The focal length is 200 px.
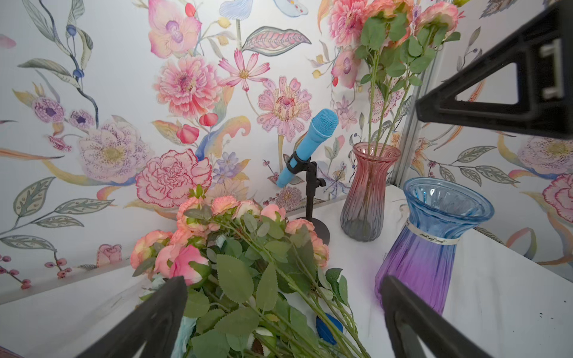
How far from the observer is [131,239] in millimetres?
462

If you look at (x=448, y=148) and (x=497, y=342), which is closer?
(x=497, y=342)

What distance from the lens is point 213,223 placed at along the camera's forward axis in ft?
1.301

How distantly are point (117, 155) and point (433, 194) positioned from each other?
564 millimetres

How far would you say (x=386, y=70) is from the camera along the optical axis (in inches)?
18.98

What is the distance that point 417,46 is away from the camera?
44.5cm

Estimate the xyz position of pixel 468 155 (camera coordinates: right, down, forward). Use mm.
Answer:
(545, -52, 592)

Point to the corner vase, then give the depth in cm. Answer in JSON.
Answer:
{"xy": [369, 192], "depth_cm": 45.6}

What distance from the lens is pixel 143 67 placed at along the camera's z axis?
1.175ft

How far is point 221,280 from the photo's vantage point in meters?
0.278

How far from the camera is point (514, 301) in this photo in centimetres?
37.6

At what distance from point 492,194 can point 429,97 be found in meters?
0.632

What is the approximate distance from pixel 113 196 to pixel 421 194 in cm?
57.3

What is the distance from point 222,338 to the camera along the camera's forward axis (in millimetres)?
250

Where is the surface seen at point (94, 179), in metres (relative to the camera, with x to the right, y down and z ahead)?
(-0.369, 0.009, 0.391)

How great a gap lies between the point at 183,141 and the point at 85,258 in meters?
0.323

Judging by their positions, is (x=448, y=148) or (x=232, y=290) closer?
(x=232, y=290)

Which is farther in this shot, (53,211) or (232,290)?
(53,211)
